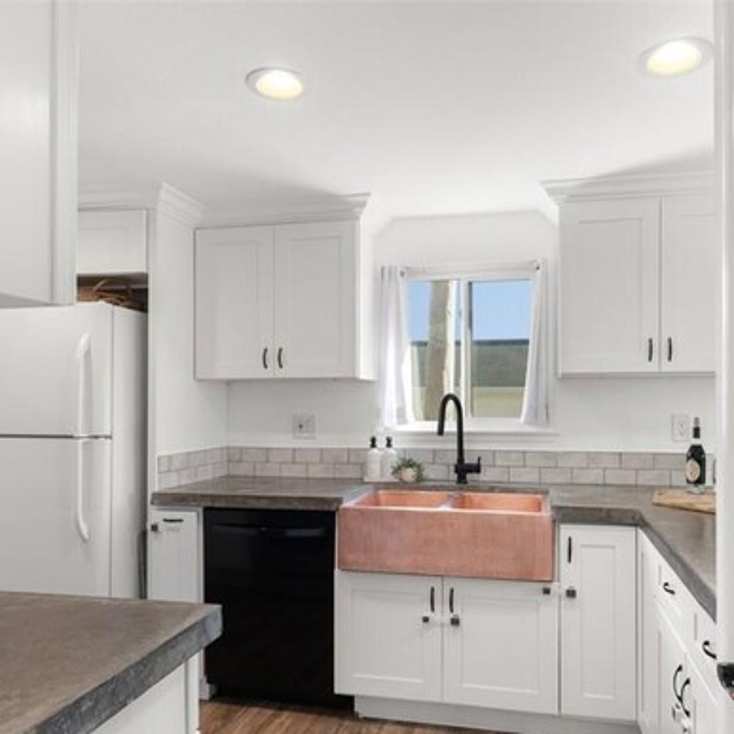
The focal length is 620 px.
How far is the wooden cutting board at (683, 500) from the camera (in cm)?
231.1
